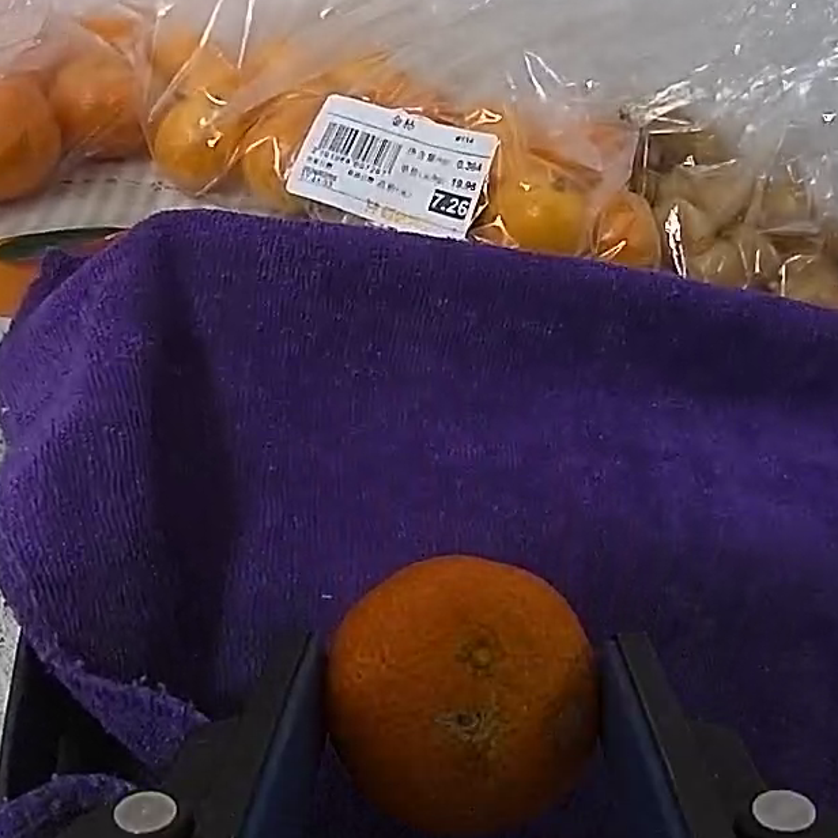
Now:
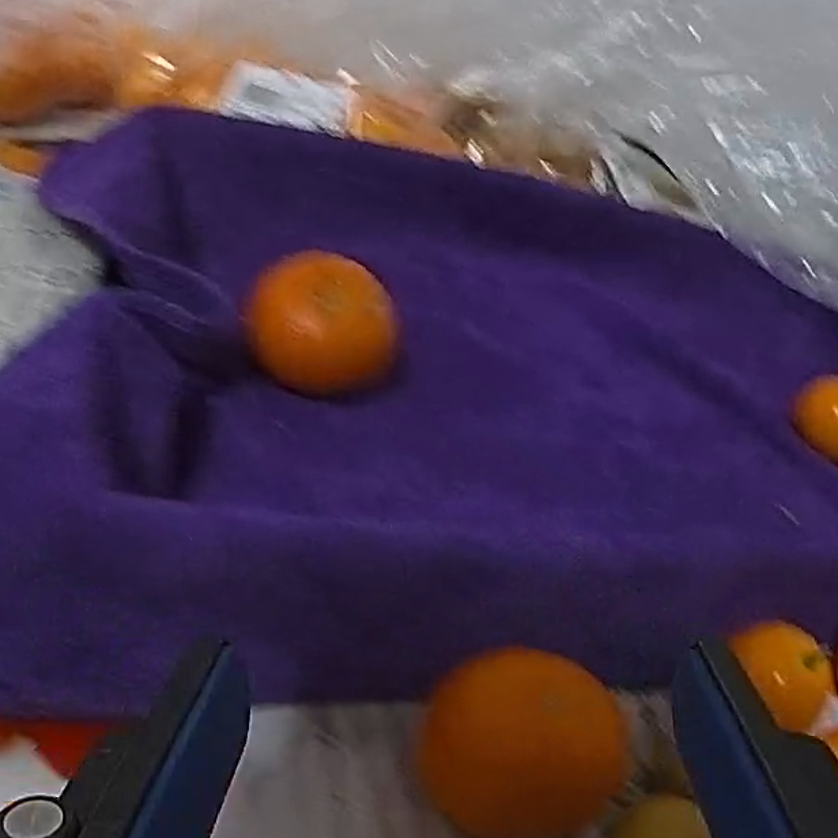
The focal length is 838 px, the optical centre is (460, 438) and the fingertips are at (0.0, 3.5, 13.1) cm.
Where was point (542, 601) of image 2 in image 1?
out of view
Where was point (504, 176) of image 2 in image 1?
[720, 293]
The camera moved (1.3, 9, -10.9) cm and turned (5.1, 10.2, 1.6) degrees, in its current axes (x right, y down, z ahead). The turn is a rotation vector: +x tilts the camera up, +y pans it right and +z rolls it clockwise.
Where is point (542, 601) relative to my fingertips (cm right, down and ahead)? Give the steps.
Match in image 1: out of view, so can't triangulate
Estimated depth: about 17.0 cm
Right of the camera = (x - centre x) * depth / focal length = (542 - 460) * 17.0 / 838 = 1.7 cm
Down from the camera = (y - centre y) * depth / focal length = (601 - 438) * 17.0 / 838 = 3.3 cm
From the fingertips = (right, down, depth) - fingertips = (1.7, 3.3, 17.0) - (0.0, 3.5, 13.1) = (1.7, -0.2, 3.9) cm
Between the fingers? no
